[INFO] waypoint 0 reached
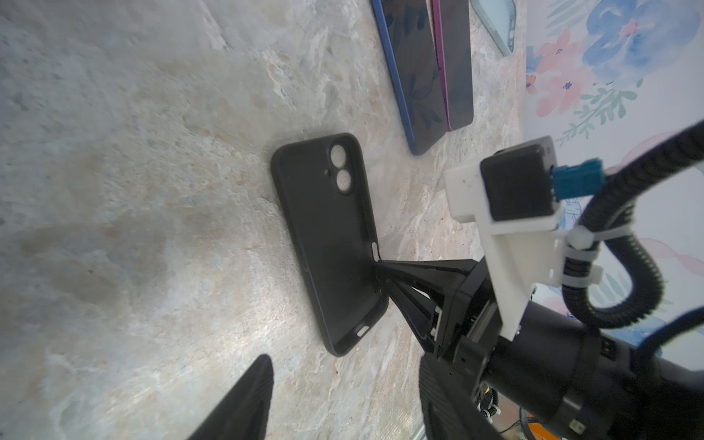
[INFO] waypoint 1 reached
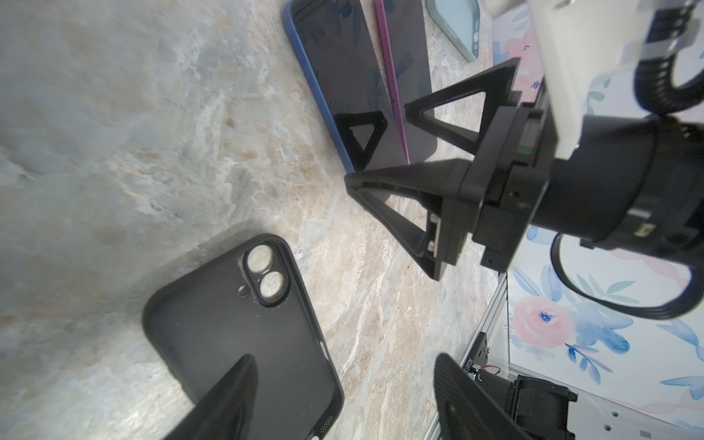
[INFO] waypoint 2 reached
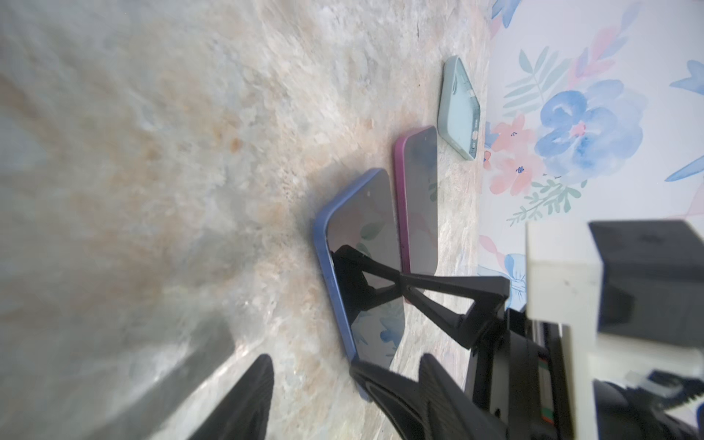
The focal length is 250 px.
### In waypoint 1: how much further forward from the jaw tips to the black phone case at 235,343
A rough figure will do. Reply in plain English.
Along the tool axis, the black phone case at 235,343 sits beyond the tool tip by 4 centimetres.

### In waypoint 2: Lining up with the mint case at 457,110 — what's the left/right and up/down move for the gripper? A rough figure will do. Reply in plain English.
For a straight-on approach to the mint case at 457,110, shift the end effector 13 centimetres to the right and 7 centimetres up.

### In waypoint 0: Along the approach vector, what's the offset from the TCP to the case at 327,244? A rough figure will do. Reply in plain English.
Only counting the approach direction, the case at 327,244 is forward of the fingertip plane by 10 centimetres.

